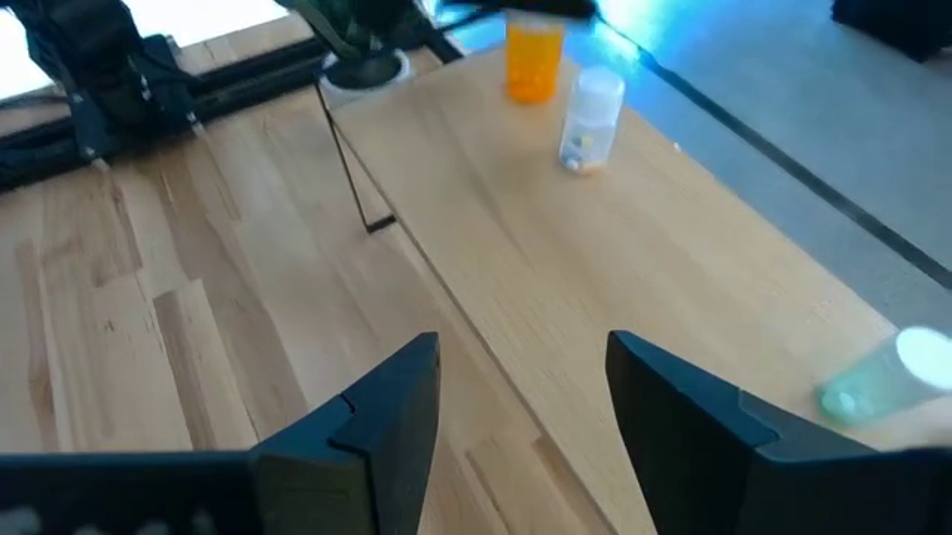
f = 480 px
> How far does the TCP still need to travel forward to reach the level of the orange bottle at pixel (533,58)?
10.8 in
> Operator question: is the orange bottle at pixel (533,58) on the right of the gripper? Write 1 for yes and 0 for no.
1
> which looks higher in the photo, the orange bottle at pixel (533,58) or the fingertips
the orange bottle at pixel (533,58)
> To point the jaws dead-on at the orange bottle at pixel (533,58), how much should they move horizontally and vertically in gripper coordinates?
0.9 in right, 3.0 in up
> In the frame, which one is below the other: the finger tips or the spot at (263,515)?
the spot at (263,515)
